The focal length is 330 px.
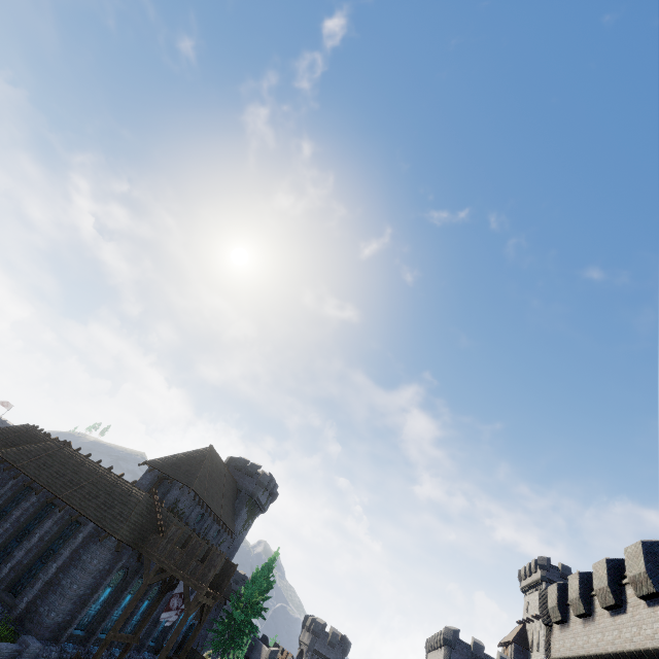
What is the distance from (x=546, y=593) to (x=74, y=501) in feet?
111

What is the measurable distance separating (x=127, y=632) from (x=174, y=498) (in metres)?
10.0

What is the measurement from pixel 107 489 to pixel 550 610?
32188 mm

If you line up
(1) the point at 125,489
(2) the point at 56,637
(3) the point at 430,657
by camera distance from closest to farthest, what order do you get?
(2) the point at 56,637 < (1) the point at 125,489 < (3) the point at 430,657

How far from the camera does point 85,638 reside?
2294 cm

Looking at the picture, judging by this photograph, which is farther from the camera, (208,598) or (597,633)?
(208,598)

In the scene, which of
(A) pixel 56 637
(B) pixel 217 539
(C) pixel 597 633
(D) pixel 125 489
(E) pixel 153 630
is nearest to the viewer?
(C) pixel 597 633

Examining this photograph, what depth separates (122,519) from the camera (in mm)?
24188

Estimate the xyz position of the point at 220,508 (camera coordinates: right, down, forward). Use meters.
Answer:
(-13.50, 22.20, 40.94)

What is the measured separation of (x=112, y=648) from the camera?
25.1 metres

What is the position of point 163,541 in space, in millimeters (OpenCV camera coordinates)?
(-12365, 15734, 24500)

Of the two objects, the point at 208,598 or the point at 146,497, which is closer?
the point at 208,598

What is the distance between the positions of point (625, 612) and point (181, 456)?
126ft

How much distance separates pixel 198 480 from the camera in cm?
3550

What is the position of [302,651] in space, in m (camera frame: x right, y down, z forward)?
(-4.37, 51.57, 52.81)

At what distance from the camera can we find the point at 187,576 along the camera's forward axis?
22.8 metres

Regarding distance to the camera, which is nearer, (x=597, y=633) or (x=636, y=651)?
(x=636, y=651)

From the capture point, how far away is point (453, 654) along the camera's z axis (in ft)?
134

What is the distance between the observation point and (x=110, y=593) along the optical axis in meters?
24.3

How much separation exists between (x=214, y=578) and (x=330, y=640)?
4035cm

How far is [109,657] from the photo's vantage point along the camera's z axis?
990 inches

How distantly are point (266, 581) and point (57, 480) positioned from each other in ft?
105

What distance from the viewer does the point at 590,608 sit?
1681 cm
